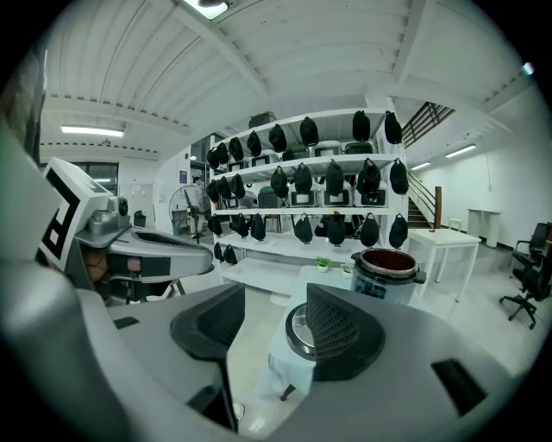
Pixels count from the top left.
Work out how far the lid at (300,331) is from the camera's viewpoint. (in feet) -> Approx. 1.1 ft.
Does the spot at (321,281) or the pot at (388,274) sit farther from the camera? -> The spot at (321,281).
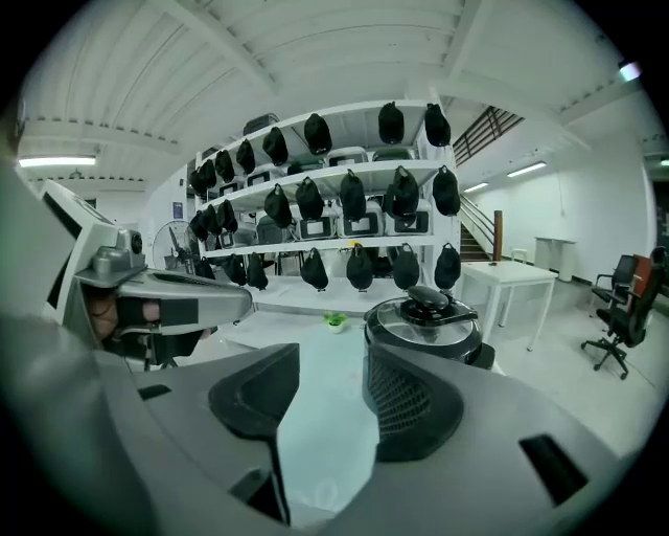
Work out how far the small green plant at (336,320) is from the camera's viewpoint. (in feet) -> Approx. 2.1 ft.
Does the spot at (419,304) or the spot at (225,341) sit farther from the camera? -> The spot at (225,341).
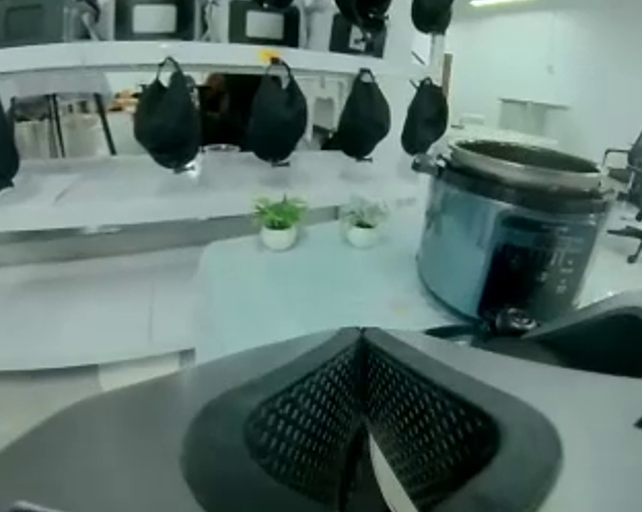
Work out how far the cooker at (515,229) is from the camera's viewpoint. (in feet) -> Approx. 0.9 ft.
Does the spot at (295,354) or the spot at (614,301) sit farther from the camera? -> The spot at (614,301).
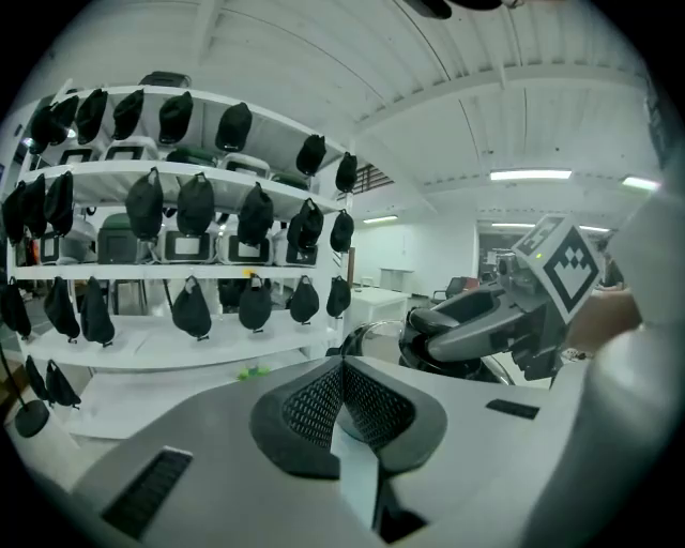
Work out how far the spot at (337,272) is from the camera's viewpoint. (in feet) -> Approx. 3.3 ft.
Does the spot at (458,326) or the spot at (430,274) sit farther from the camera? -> The spot at (430,274).
